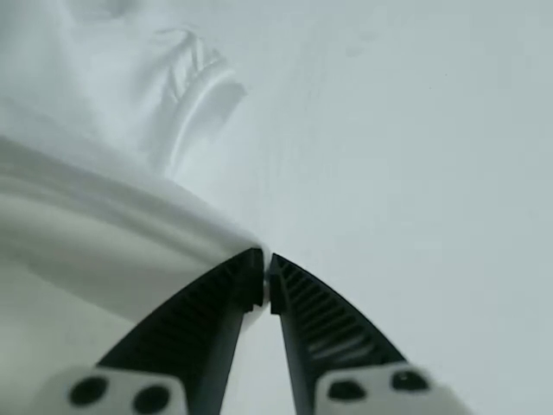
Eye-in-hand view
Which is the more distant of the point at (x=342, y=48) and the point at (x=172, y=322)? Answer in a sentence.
Seen from the camera, of the point at (x=342, y=48) and the point at (x=172, y=322) the further one is the point at (x=342, y=48).
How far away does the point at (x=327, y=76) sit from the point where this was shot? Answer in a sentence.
The z-distance from the camera to the point at (x=327, y=76) is 23.3 centimetres.
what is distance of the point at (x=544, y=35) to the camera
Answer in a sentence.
From where the picture was taken, the point at (x=544, y=35) is about 29.3 centimetres away.
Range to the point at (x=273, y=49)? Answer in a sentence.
The photo places the point at (x=273, y=49) at a depth of 22.4 centimetres.
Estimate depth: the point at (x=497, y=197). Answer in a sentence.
The range from the camera to the point at (x=497, y=197) is 26.5 centimetres.
